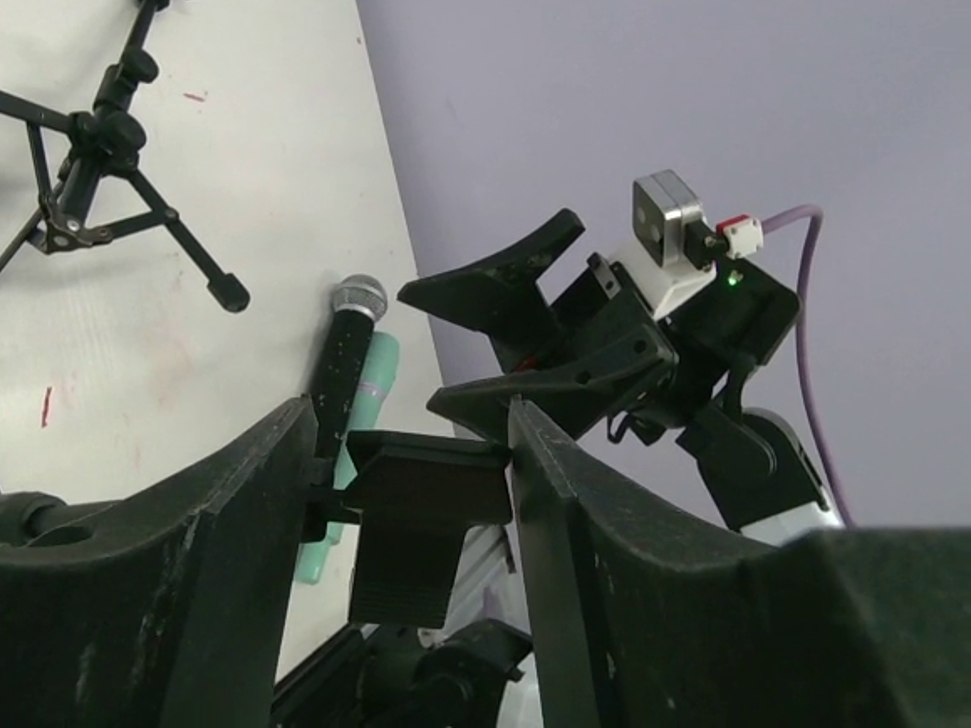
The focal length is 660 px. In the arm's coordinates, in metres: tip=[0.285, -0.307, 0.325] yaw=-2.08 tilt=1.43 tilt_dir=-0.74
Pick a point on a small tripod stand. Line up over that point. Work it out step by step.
Small tripod stand: at (108, 140)
Going straight down, the gripper lands at: (6, 490)
Offset right in the picture ≈ 0.023 m
Offset up in the picture ≈ 0.194 m
Picture right, in the arm's axes = (cos(yaw), sin(yaw)) = (cos(-2.08), sin(-2.08)) = (-0.487, -0.873)
Picture up, in the arm's axes = (-sin(yaw), cos(yaw)) = (0.873, -0.487)
Move = offset right × picture right + offset up × picture up = 0.023 × (-0.487, -0.873) + 0.194 × (0.873, -0.487) = (0.158, -0.115) m
Target = tip + move = (0.285, -0.307) + (0.158, -0.115) = (0.443, -0.422) m
Distance to move = √(0.158² + (-0.115)²) = 0.195 m
Lined up before moving (within 0.02 m)? 0.195 ≥ 0.02, so no
